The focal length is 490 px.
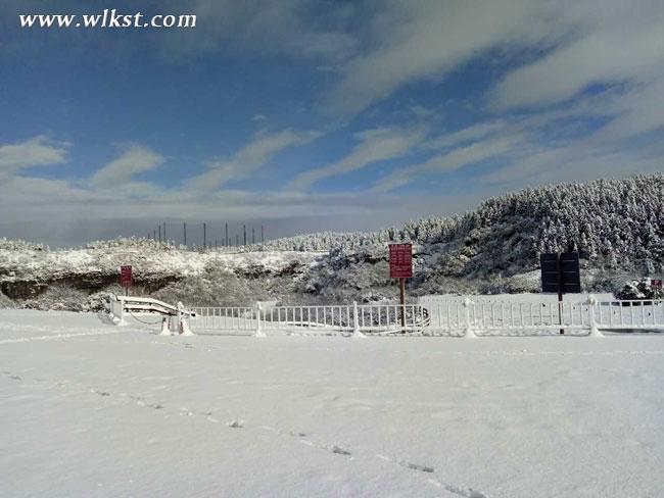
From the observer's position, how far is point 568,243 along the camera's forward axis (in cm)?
4503

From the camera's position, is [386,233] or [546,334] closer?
[546,334]

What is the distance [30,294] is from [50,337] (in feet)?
79.5

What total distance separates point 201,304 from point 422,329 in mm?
26780

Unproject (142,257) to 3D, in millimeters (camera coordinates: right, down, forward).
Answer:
(-15298, 701, 39594)

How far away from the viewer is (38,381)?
288 inches

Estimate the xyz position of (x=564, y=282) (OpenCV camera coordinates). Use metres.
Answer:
(6.96, 0.99, 14.69)

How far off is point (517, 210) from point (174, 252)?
126 feet

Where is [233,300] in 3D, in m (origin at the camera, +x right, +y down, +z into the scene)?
(-7.79, 4.08, 38.75)

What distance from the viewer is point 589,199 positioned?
53031mm

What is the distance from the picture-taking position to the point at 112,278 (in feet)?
122

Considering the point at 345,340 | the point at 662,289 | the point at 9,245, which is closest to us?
the point at 345,340

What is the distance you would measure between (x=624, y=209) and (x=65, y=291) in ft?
166

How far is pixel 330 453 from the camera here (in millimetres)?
3873

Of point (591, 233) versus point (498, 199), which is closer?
point (591, 233)

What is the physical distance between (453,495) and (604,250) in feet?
152

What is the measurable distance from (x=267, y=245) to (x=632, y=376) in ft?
223

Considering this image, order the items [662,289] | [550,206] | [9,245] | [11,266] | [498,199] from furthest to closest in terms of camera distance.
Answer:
1. [498,199]
2. [550,206]
3. [9,245]
4. [11,266]
5. [662,289]

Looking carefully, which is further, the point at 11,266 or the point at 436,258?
the point at 436,258

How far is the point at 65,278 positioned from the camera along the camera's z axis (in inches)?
1431

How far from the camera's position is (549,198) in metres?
55.1

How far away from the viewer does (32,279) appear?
35406 millimetres

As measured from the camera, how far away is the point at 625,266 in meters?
39.2
